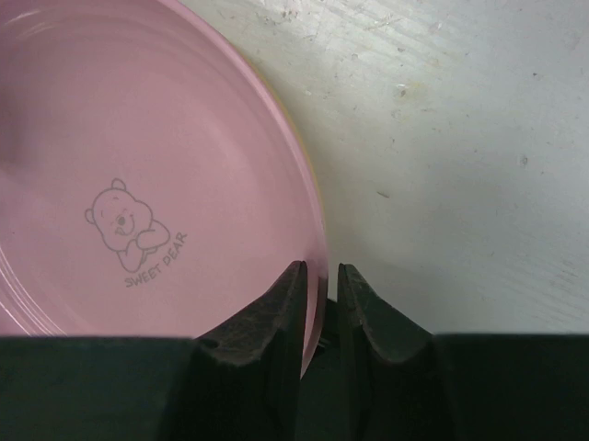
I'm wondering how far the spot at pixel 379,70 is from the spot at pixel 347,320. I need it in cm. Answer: 10.6 cm
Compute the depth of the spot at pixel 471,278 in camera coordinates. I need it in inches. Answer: 6.7 in
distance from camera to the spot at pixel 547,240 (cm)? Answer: 15.8 cm
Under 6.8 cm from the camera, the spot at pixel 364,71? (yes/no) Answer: no
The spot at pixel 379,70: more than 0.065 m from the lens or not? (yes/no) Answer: yes
